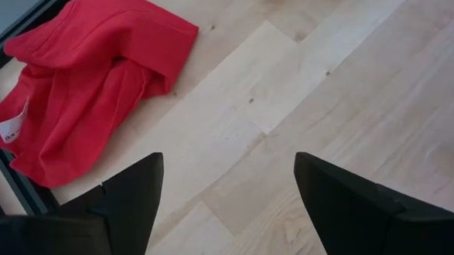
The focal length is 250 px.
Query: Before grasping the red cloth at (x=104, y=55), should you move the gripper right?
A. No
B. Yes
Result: A
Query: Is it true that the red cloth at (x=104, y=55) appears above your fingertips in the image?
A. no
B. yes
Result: B
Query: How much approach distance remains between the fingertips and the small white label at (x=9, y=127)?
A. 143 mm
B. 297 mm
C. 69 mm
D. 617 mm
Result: A
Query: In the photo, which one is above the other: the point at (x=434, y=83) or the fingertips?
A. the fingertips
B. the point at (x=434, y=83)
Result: B
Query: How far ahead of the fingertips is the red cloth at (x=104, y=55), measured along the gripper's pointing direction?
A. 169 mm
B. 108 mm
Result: A
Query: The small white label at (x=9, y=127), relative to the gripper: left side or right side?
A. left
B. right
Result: A
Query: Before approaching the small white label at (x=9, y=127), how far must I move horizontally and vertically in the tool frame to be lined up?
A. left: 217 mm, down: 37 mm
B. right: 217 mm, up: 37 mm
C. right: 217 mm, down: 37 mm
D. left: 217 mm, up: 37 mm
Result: A
